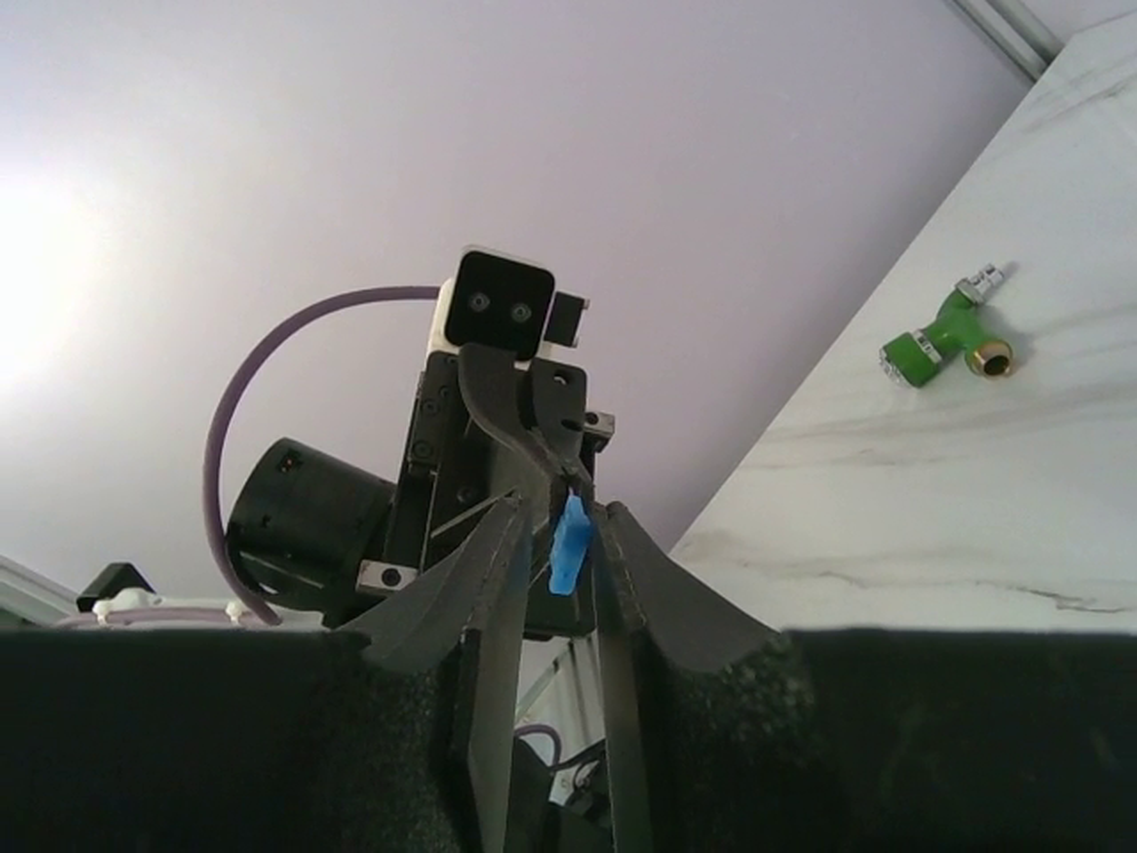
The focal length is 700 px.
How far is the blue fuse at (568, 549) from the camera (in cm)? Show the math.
Real size ≈ 2.1 cm
Edges: (555, 594), (582, 502)
Size in pixels = sqrt((582 - 555)^2 + (594 - 502)^2) = 96 px
Distance from the camera = focal length * real size / size in pixels = 700 * 2.1 / 96 = 15.3 cm
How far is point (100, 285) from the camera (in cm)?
66.3
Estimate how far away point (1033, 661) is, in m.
0.033
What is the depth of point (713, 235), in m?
0.703
